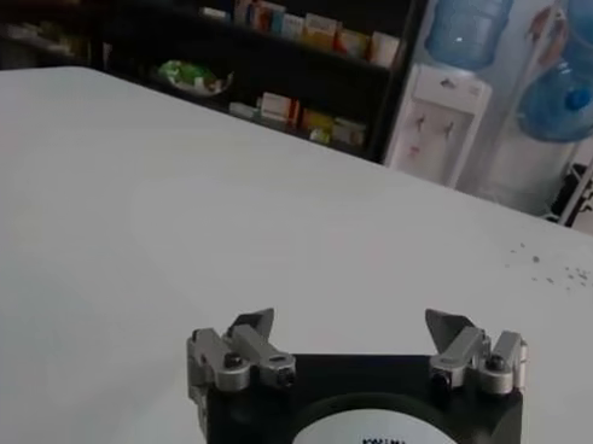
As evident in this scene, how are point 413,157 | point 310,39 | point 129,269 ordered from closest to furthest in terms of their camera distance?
1. point 129,269
2. point 413,157
3. point 310,39

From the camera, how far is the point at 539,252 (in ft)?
1.56

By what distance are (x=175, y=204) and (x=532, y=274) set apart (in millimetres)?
399

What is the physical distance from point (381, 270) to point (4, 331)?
0.29m

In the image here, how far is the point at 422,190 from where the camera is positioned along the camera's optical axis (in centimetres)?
58.8

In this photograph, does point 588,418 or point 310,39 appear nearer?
point 588,418

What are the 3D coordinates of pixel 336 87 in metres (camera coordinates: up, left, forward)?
(0.635, -0.191, 1.856)

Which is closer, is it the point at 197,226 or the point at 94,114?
the point at 197,226

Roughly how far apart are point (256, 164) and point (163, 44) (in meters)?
1.91

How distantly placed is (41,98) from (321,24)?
1.36 metres

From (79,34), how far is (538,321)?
2.64 meters

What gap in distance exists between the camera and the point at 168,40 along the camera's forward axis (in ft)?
6.94

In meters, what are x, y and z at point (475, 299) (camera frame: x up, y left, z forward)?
(-0.075, -0.172, 0.365)

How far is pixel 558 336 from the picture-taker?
13.30 inches

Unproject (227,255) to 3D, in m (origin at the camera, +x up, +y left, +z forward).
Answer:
(-0.030, 0.061, 0.361)

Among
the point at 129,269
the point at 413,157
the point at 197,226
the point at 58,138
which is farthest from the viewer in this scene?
the point at 413,157

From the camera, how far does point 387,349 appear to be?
292 millimetres

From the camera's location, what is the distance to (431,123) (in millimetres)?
1452

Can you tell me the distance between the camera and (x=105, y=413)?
22.0 centimetres

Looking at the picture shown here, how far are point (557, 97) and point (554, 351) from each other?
124.2cm

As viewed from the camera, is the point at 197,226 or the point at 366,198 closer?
the point at 197,226

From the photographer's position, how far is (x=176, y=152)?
53.8 cm

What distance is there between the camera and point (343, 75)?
1.82 meters
